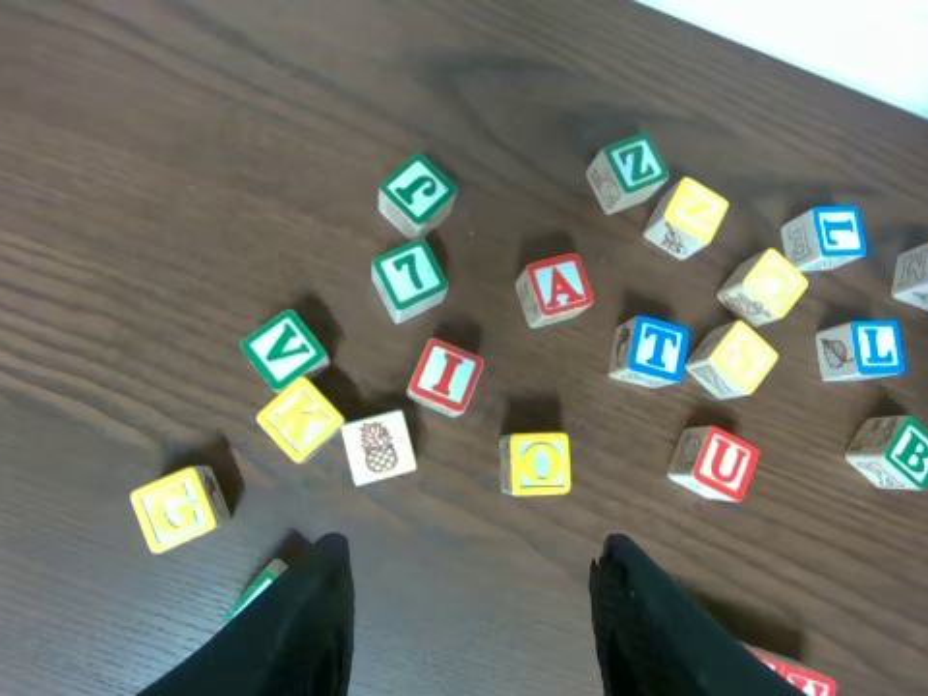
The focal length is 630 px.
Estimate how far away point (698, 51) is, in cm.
40.0
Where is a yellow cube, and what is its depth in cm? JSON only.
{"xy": [534, 453], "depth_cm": 30.9}
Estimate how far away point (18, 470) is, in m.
0.30
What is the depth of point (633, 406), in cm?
35.2
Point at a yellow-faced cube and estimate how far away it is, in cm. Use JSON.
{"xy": [298, 418], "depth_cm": 29.5}
